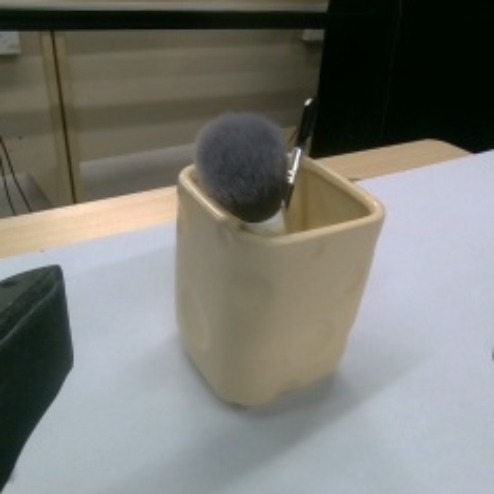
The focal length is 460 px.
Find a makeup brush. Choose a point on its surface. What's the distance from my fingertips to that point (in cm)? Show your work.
Where the fingertips would meet: pixel (277, 282), depth ≈ 11.4 cm
Makeup brush: pixel (242, 143), depth ≈ 14.9 cm
Forward = object depth − fingertip depth = 14.9 − 11.4 = 3.5 cm
Right of the fingertips ≈ -0.8 cm
Down from the fingertips ≈ -4.3 cm
Total distance = √(forward² + right² + down²) = √(3.5² + (-0.8)² + (-4.3)²) = 5.6 cm
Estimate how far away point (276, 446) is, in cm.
22.6
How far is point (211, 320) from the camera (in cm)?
22.0
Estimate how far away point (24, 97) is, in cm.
124.8
